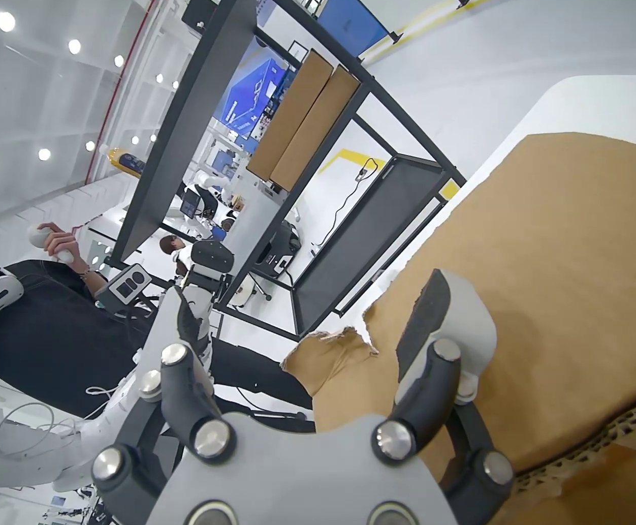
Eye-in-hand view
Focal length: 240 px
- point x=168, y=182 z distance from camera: 65.6 cm
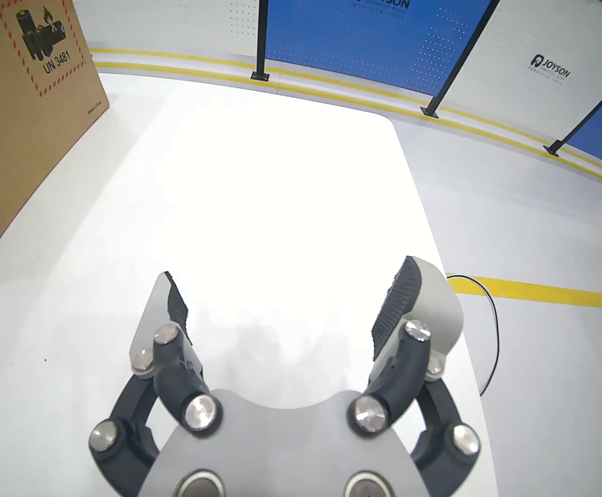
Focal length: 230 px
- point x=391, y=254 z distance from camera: 25.8 cm
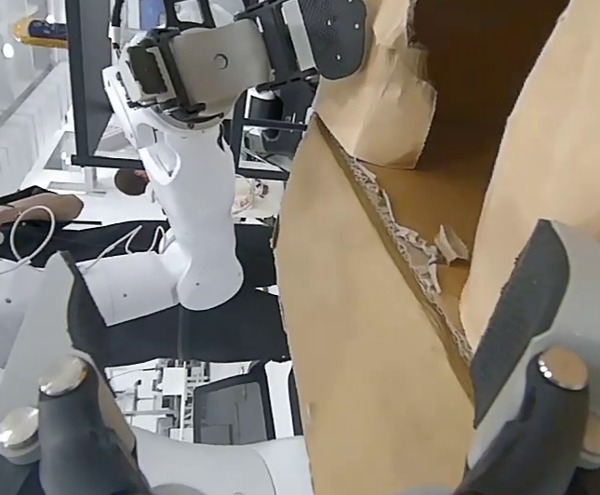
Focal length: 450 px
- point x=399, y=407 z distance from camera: 18.8 cm
